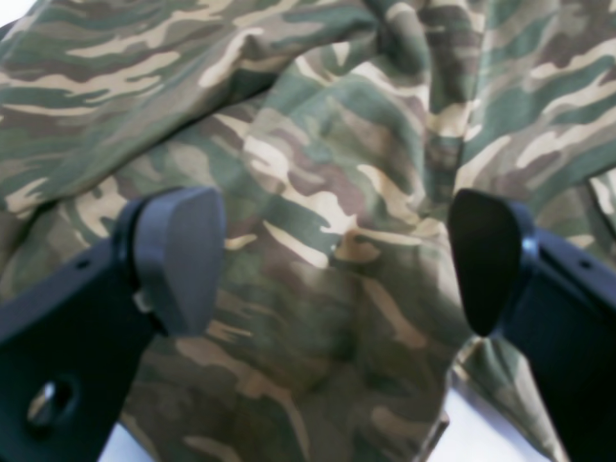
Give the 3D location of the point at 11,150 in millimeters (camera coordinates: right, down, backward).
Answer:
(-167, -46, -210)

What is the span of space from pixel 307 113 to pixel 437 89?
0.079 meters

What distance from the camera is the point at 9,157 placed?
0.208m

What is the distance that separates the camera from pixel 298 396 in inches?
7.23

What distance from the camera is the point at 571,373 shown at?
5.9cm

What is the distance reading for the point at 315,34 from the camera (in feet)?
0.679

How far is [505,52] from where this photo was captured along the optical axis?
20.1cm

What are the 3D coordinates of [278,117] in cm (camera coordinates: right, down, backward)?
(-1.5, -6.0, -18.9)

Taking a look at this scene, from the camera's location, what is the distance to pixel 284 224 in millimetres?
183

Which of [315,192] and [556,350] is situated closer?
[556,350]

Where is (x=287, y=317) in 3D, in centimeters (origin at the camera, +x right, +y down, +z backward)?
(-1.0, 4.4, -18.1)

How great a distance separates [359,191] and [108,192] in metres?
0.131

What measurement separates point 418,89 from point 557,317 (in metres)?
0.163

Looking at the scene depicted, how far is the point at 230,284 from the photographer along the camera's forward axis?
18.4 centimetres

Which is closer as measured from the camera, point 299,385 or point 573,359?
point 573,359

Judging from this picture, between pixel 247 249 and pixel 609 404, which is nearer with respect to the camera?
pixel 609 404

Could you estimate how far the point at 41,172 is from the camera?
20.1 cm

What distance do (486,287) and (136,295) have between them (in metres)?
0.075

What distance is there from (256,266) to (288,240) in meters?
0.021

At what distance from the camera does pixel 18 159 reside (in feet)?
0.679

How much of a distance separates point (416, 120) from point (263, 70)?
0.093 m
